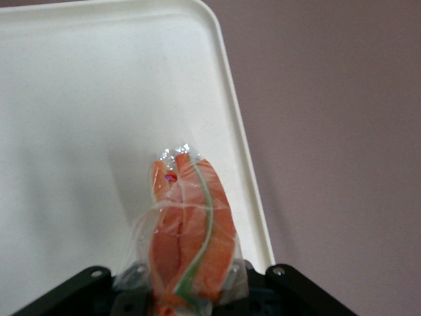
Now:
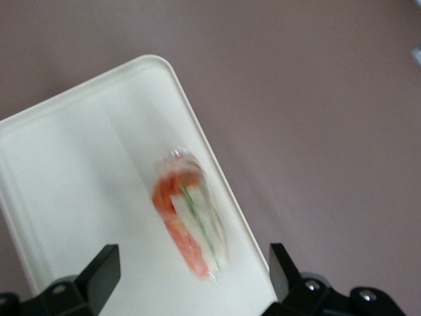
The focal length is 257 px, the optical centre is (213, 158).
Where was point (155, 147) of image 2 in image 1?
[161, 144]
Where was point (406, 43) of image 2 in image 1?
out of view
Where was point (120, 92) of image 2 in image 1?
[125, 40]
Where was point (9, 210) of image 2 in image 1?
out of view
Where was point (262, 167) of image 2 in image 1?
[314, 215]
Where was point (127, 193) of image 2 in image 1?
[95, 210]
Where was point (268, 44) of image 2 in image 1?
[356, 40]
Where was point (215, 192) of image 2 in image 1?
[240, 240]
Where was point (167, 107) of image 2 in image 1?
[195, 86]
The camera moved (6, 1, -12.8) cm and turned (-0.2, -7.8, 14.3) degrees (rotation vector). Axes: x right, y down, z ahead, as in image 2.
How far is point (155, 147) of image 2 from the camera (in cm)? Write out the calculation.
Match in image 1: (161, 144)
Lens distortion: small
With the camera's turn undone = (161, 144) rotated by (0.2, 7.8, -14.3) degrees = (194, 152)
Parallax in x = 194 − 155 = 39 px
Pixels from centre = 194 − 213 = -19 px
Depth = (focal length × move right − pixels from centre × move ahead) / parallax = (257 × 6 − (-19) × (-12.8)) / 39 = (1542 − 243.2) / 39 = 1298.8 / 39 = 33.3 cm
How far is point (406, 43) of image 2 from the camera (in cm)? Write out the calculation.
Match in image 1: out of view, so can't triangulate
Estimated depth ≈ 34.8 cm
